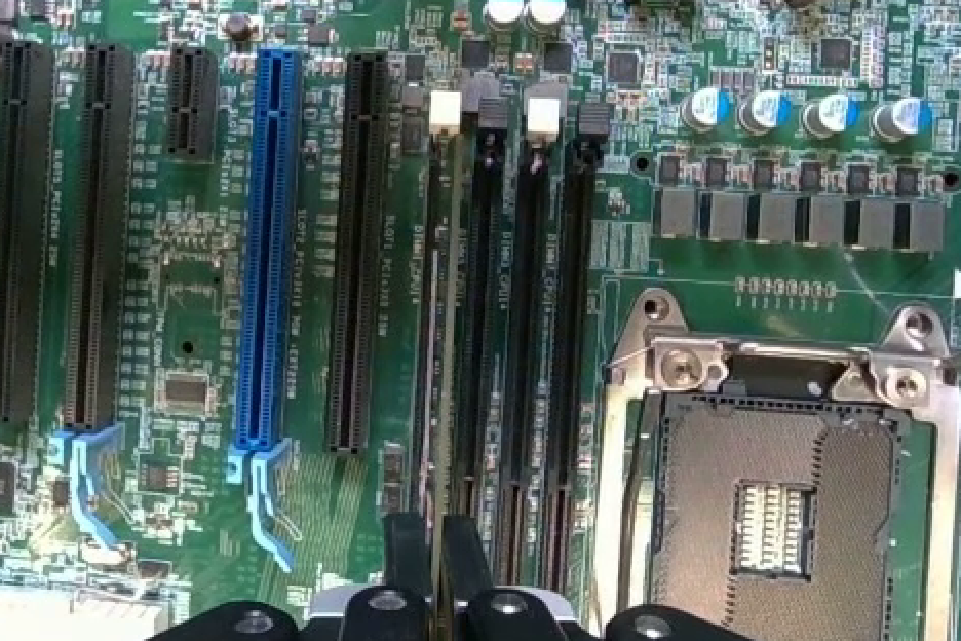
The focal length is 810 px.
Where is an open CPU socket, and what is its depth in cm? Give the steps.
Location: (779, 498)
Opposite edges: (599, 490), (956, 510)
Size in pixels = sqrt((956 - 599)**2 + (510 - 490)**2) = 358 px
Actual size ~ 7.7 cm
Depth = focal length * actual size / size in pixels = 810 * 7.7 / 358 = 17.4 cm
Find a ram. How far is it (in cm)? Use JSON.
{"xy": [430, 327], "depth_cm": 18.7}
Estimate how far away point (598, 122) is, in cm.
16.6
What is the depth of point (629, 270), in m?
0.18
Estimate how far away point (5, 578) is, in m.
0.20
